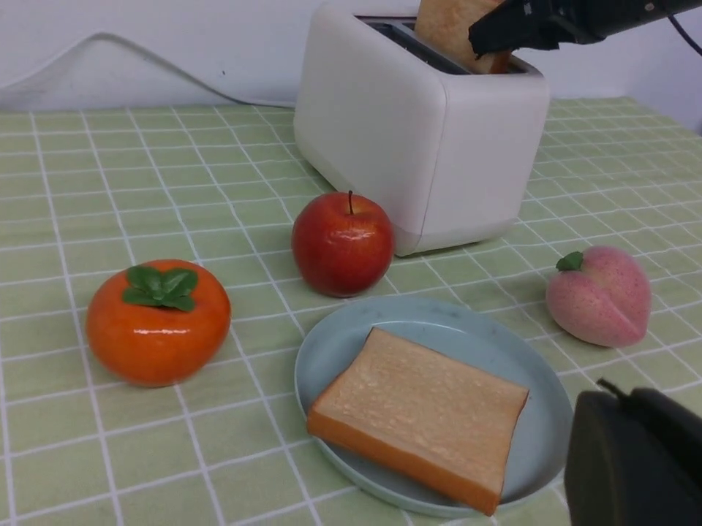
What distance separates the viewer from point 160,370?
0.380m

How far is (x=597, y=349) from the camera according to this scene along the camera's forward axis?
0.521 metres

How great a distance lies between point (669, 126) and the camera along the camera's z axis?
1.047 m

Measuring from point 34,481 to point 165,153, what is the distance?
38.4cm

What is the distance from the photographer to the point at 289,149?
2.337ft

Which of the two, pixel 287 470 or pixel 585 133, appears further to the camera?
pixel 585 133

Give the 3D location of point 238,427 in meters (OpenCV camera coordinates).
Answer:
(-0.066, 0.097, 0.390)

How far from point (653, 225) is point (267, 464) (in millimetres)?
549

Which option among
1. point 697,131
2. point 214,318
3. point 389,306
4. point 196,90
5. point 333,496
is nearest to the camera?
point 333,496

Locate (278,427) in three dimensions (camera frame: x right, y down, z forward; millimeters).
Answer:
(-44, 99, 396)

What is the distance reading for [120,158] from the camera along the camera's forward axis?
2.061 feet

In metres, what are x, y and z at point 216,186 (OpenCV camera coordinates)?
(-0.125, -0.071, 0.618)

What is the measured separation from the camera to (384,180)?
1.785ft

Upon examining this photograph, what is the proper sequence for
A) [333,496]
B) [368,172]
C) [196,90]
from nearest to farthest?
1. [333,496]
2. [368,172]
3. [196,90]

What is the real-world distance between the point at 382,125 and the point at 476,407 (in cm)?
24.8

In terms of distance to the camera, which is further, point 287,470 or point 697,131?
point 697,131

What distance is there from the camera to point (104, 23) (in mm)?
680

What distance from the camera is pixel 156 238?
0.531 meters

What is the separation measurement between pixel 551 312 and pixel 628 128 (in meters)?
0.605

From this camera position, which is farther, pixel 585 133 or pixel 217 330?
pixel 585 133

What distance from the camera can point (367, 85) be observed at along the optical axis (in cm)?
54.6

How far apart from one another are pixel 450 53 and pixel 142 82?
362 mm

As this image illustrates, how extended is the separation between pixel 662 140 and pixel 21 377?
91.9 cm
